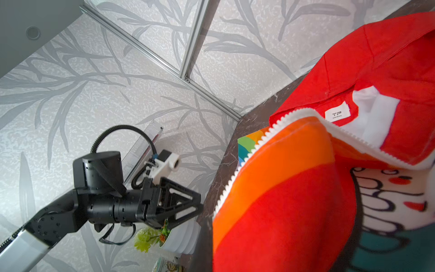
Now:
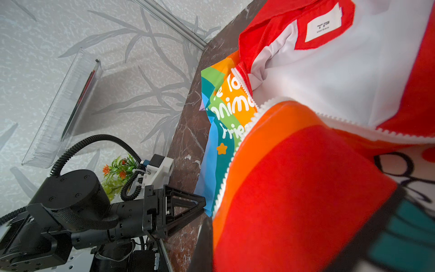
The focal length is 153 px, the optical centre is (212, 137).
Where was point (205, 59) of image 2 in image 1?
[240, 128]
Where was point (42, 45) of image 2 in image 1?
[128, 117]
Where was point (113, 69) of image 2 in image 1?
[168, 133]
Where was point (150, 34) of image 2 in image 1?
[198, 110]
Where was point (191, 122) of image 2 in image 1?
[226, 180]
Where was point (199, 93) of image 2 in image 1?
[235, 156]
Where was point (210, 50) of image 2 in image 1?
[244, 121]
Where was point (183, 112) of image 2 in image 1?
[218, 171]
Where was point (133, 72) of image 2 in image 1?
[182, 136]
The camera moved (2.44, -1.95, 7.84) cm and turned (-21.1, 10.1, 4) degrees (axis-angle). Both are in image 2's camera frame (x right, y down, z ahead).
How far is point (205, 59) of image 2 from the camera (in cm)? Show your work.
Match in image 1: (240, 128)
Lens distortion: small, but non-square pixels can throw off triangulation
Depth by eye ≈ 64.8 cm
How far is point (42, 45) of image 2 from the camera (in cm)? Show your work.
Match in image 1: (128, 117)
Lens distortion: small, but non-square pixels can throw off triangulation
Depth by eye ≈ 50.2 cm
